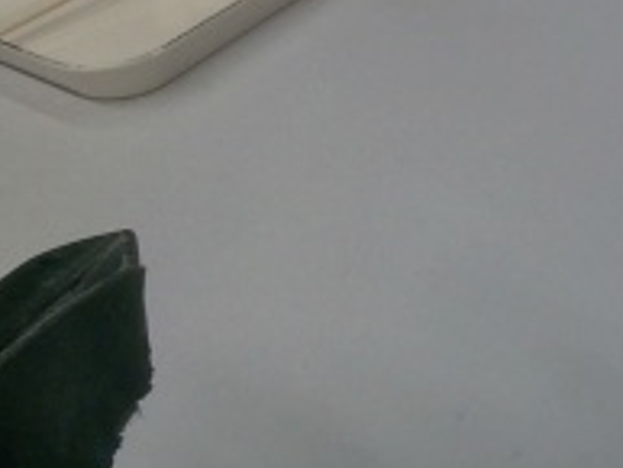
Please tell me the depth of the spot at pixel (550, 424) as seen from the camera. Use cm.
16.3 centimeters

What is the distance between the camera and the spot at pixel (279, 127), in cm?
26.2 centimeters

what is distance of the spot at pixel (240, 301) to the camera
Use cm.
20.4 centimeters

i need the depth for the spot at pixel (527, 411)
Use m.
0.166 meters

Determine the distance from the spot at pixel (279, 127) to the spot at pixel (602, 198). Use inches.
4.6 inches

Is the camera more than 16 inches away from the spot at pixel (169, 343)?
no

